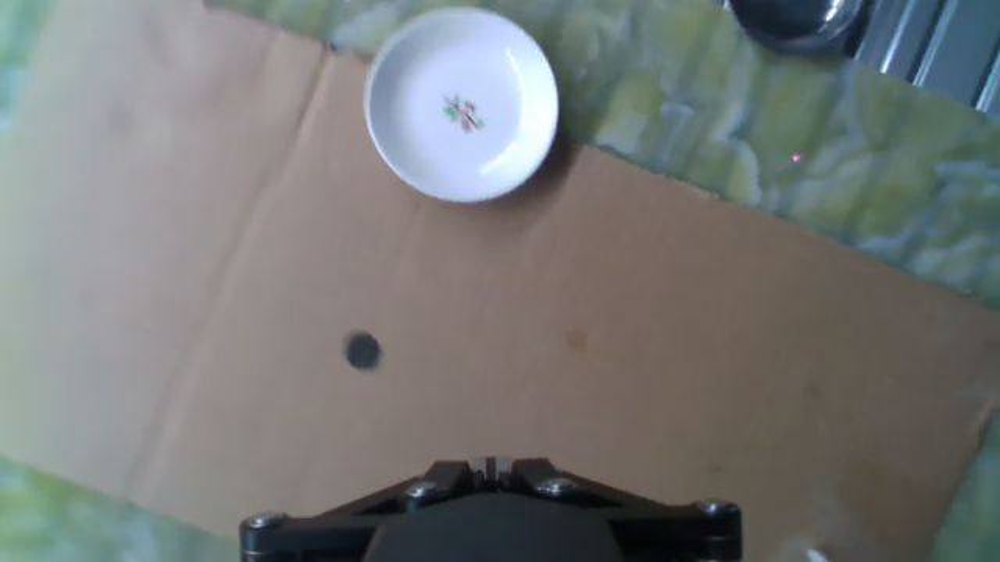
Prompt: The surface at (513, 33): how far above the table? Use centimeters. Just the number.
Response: 1.7

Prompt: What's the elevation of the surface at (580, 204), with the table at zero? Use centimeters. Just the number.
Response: 0.0

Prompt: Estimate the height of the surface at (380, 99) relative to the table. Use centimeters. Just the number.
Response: 2.0

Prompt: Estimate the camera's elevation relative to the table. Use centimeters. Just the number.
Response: 39.6

